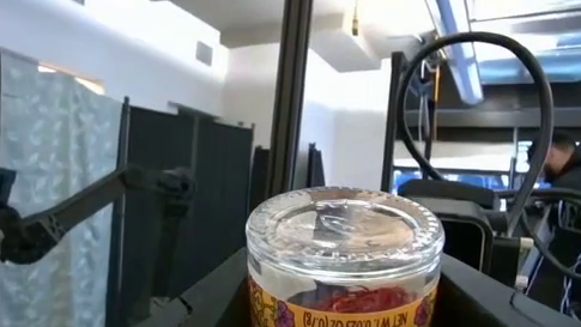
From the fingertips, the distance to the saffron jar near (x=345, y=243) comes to 0.036 meters.
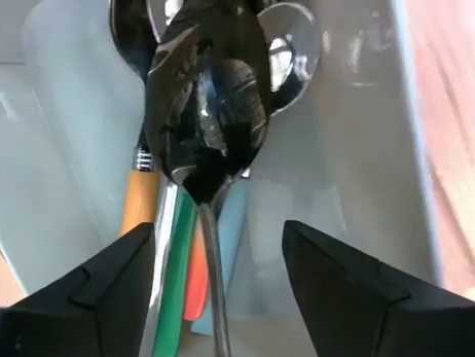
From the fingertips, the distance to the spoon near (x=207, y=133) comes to 0.035 meters.
